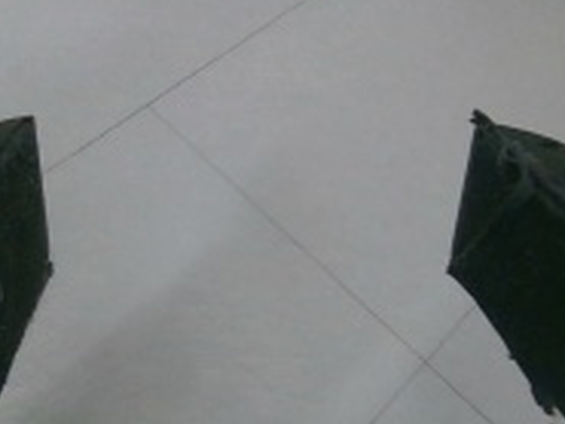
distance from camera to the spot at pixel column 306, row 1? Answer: 204mm
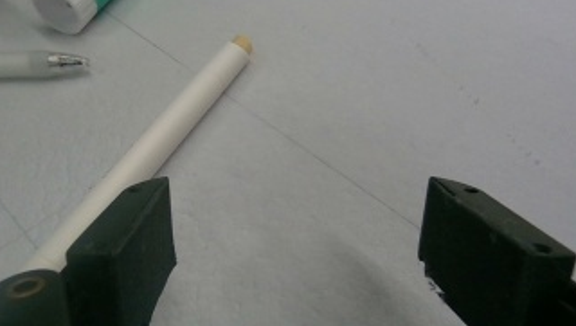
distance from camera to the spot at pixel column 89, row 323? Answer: 63mm
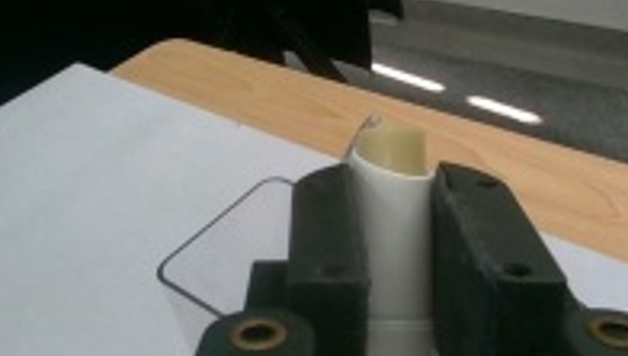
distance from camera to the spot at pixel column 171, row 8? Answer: 1339mm
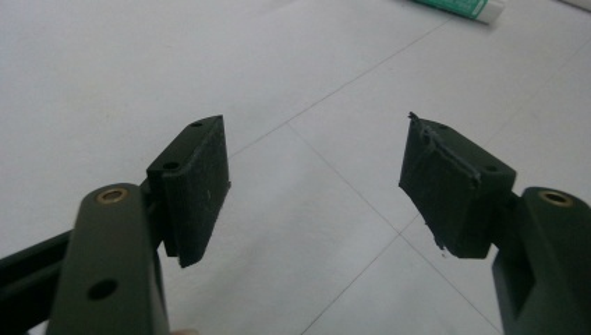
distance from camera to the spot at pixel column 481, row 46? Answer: 246mm
